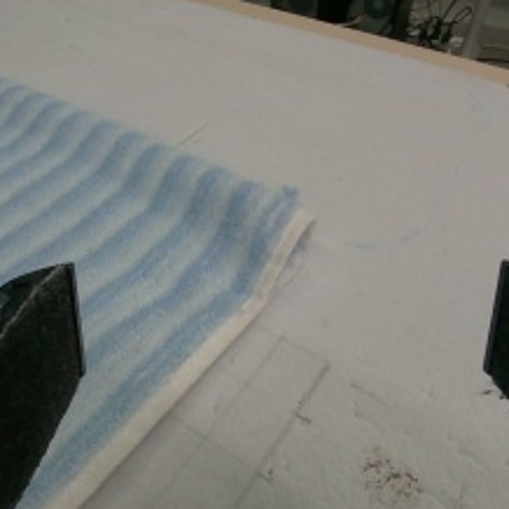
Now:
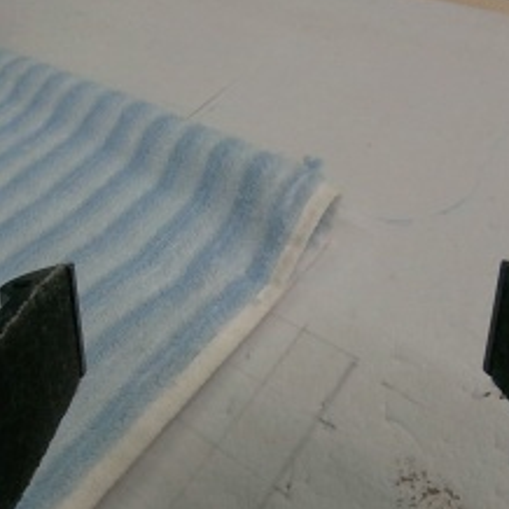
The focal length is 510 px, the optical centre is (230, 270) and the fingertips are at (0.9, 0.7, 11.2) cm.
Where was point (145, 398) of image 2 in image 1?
[143, 393]
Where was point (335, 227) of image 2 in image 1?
[309, 249]
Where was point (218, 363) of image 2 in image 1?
[207, 364]
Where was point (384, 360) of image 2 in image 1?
[352, 365]
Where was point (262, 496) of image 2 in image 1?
[247, 480]
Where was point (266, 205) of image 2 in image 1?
[250, 228]
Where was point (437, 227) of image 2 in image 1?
[399, 252]
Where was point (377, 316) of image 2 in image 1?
[346, 327]
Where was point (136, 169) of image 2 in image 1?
[129, 192]
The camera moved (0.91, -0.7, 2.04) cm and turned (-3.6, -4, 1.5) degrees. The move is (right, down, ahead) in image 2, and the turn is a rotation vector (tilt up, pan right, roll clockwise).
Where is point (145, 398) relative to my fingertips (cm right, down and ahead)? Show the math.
Match in image 1: (143, 393)
Lens distortion: small
Without the rotation = (143, 393) rotated by (3.6, 4, -1.5) degrees = (183, 360)
Parallax in x = 183 - 145 = 38 px
Pixels from centre = 183 - 230 = -47 px
Depth = (focal length * move right - pixels from centre * move ahead) / parallax = (510 * 0.91 - (-47) * 2.04) / 38 = (464.1 - (-95.88)) / 38 = 559.98 / 38 = 14.7 cm
Right of the camera = (x - centre x) * depth / focal length = (145 - 230) * 14.7 / 510 = -2.5 cm
Down from the camera = (y - centre y) * depth / focal length = (398 - 270) * 14.7 / 510 = 3.7 cm
From the fingertips = (right, down, depth) - fingertips = (-2.5, 3.7, 14.7) - (0.9, 0.7, 11.2) = (-3.4, 3.0, 3.5) cm
Between the fingers? no
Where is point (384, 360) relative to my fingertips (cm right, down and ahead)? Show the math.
Match in image 1: (352, 365)
Lens distortion: small
Without the rotation = (352, 365) rotated by (3.6, 4, -1.5) degrees = (391, 330)
Parallax in y = 330 - 360 = -30 px
Pixels from centre = 330 - 270 = 60 px
Depth = (focal length * move down - pixels from centre * move ahead) / parallax = (510 * (-0.7) - 60 * 2.04) / (-30) = (-357 - 122.4) / (-30) = -479.4 / (-30) = 16.0 cm
Right of the camera = (x - centre x) * depth / focal length = (384 - 230) * 16.0 / 510 = 4.8 cm
Down from the camera = (y - centre y) * depth / focal length = (360 - 270) * 16.0 / 510 = 2.8 cm
From the fingertips = (right, down, depth) - fingertips = (4.8, 2.8, 16.0) - (0.9, 0.7, 11.2) = (3.9, 2.1, 4.8) cm
Between the fingers? no
